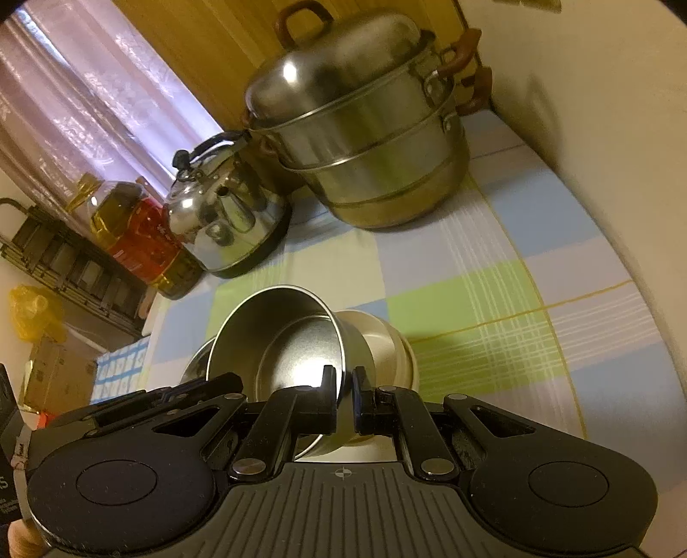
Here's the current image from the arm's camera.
In this image, the depth of the surface at (144, 288) is roughly 2193 mm.
The surface at (369, 496) sits 50 mm from the camera.
Checking the surface at (388, 339) against the surface at (212, 358), the farther from the camera turns out to be the surface at (388, 339).
